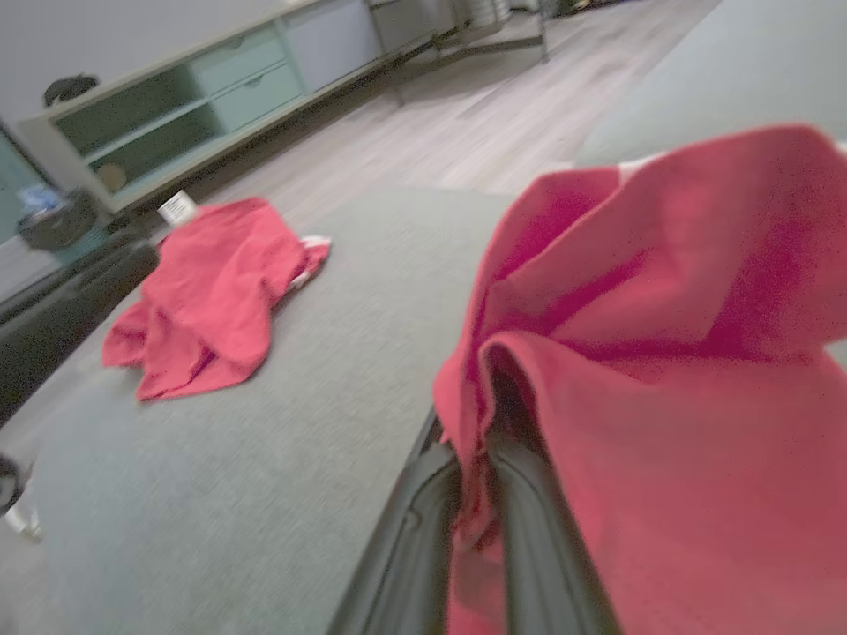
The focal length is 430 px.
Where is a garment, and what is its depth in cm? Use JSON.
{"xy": [191, 333], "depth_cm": 36.9}
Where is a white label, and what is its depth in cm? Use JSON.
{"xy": [178, 210], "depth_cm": 42.4}
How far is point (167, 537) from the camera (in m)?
0.263
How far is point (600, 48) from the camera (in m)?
2.006
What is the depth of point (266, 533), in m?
0.240
